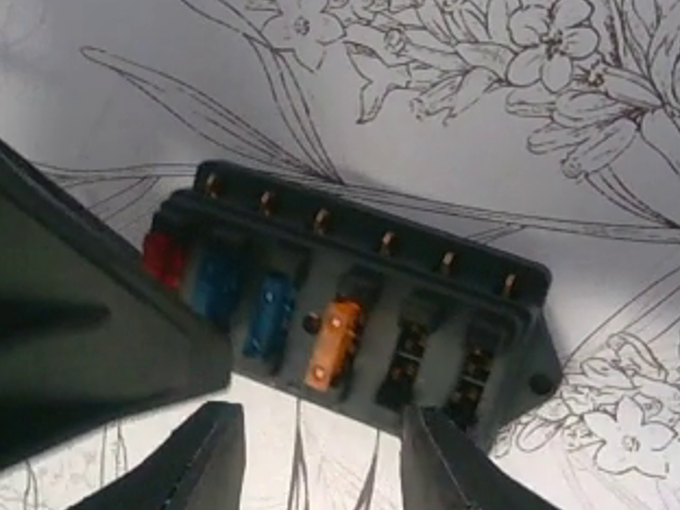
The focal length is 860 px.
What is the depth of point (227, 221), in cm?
20.1
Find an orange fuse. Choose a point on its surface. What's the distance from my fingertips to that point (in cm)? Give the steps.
Where the fingertips would meet: at (301, 424), depth ≈ 14.9 cm
Orange fuse: at (338, 328), depth ≈ 19.4 cm
Ahead = object depth − fingertip depth = 19.4 − 14.9 = 4.5 cm
Right of the fingertips ≈ 0.7 cm
Down from the fingertips ≈ -1.6 cm
Total distance = √(ahead² + right² + down²) = √(4.5² + 0.7² + (-1.6)²) = 4.8 cm
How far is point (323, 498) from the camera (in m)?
0.238
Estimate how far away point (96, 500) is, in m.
0.098
